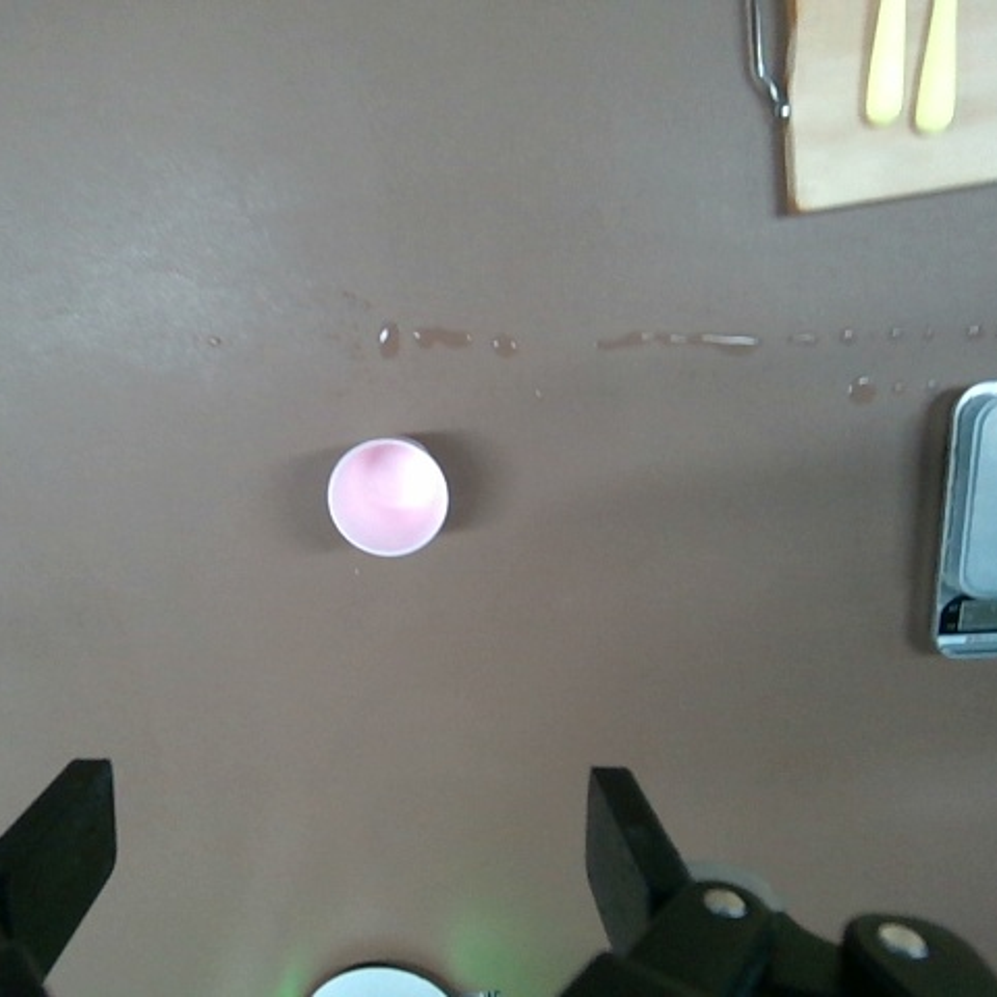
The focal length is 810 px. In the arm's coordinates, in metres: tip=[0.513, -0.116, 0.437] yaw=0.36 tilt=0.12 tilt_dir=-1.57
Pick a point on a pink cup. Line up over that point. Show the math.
Pink cup: pixel (385, 487)
Spot straight below the gripper: (414, 474)
Gap right in the picture: about -0.022 m
Gap up in the picture: about -0.010 m
Picture right, in the arm's axes = (cos(yaw), sin(yaw)) = (cos(0.36), sin(0.36)) = (0.936, 0.352)
Picture up, in the arm's axes = (-sin(yaw), cos(yaw)) = (-0.352, 0.936)
Move = gap right * picture right + gap up * picture up = -0.022 * (0.936, 0.352) + (-0.010) * (-0.352, 0.936) = (-0.017, -0.017) m
Goal = tip + move = (0.513, -0.116) + (-0.017, -0.017) = (0.496, -0.133) m
Length of the move = sqrt((-0.017)^2 + (-0.017)^2) = 0.024 m
Lined up before the move (within 0.02 m)? 0.024 >= 0.02, so no
